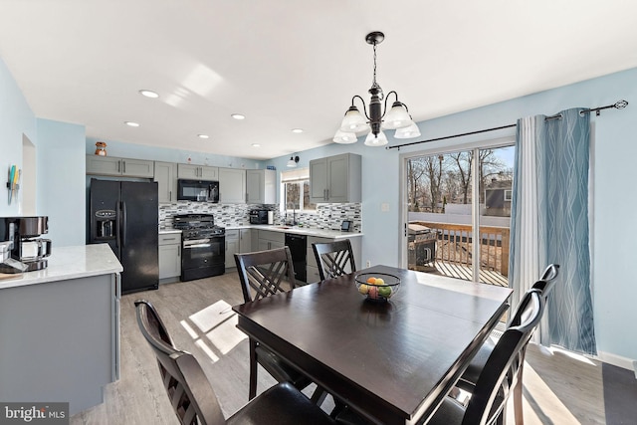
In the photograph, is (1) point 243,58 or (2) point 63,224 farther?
(2) point 63,224

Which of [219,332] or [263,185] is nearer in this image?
[219,332]

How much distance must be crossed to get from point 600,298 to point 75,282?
3.95 metres

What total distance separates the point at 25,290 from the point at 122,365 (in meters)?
1.04

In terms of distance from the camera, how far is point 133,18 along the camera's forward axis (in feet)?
5.36

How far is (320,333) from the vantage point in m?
1.20

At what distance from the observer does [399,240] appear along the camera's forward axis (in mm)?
3748

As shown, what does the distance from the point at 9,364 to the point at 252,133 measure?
3310 mm

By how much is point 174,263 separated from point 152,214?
90cm

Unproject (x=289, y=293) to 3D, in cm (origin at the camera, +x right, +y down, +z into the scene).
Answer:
(-18, 50, 175)

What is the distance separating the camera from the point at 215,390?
6.44 feet

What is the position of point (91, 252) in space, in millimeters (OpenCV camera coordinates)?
(-2012, 352, 2480)

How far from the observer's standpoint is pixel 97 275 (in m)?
1.82

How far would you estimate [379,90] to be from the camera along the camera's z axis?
167cm

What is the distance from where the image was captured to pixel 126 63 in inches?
83.7

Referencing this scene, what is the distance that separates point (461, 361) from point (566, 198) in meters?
2.20

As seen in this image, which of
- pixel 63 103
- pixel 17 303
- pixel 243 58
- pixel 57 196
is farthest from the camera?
pixel 57 196

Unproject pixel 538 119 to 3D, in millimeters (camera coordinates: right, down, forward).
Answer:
(1997, -838, 2539)

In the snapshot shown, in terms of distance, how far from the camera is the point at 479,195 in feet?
10.3

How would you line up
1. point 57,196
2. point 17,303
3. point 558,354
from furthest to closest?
point 57,196 → point 558,354 → point 17,303

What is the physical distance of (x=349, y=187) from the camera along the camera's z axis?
407 centimetres

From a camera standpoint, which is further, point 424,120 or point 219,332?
point 424,120

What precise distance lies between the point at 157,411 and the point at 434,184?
3.44 metres
